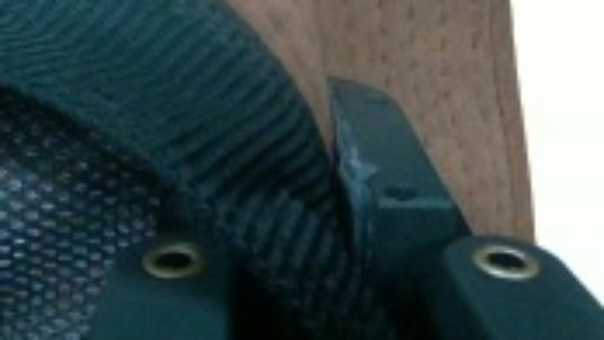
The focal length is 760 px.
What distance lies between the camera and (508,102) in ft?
0.520

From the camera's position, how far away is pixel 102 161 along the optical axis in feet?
0.349

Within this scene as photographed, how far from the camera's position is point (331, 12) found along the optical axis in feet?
0.443

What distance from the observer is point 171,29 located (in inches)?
3.12

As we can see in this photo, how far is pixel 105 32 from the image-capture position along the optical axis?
3.05 inches

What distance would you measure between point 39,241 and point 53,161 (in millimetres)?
12

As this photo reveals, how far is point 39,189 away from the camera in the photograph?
105 millimetres

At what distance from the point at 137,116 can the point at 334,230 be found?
2.4 cm

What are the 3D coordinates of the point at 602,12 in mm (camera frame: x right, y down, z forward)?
(123, -66, 321)

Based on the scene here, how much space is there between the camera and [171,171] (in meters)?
0.073

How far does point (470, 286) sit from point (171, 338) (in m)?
0.027

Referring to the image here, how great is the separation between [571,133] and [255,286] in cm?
22.9

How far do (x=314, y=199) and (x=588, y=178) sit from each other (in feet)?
0.695

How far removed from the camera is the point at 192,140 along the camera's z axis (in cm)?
7.5

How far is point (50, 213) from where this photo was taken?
10.6 cm

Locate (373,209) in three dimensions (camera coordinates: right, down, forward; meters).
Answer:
(0.007, 0.004, 0.080)

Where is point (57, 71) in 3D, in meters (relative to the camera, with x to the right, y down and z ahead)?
(-0.025, -0.010, 0.074)

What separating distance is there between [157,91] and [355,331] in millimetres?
31
